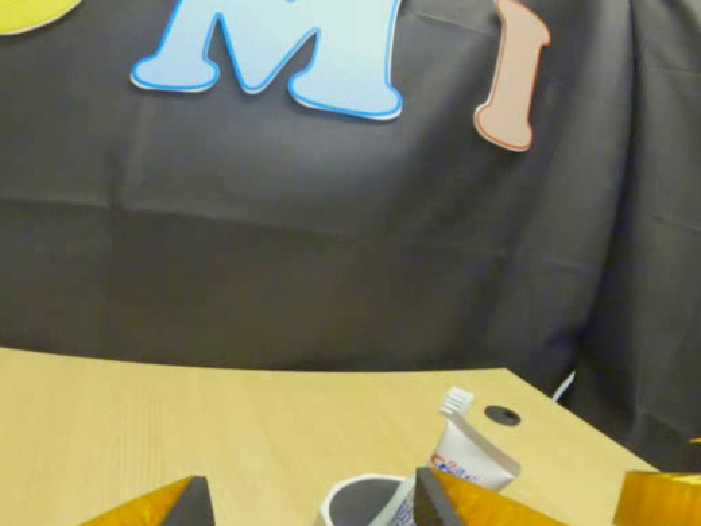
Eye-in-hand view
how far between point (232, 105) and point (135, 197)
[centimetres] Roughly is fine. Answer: 21 centimetres
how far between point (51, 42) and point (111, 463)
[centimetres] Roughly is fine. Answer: 66 centimetres
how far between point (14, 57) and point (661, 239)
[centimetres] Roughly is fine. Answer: 125 centimetres
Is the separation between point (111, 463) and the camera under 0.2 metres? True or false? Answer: false
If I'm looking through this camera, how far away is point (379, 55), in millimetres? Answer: 621 millimetres
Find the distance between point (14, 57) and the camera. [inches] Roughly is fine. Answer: 17 inches
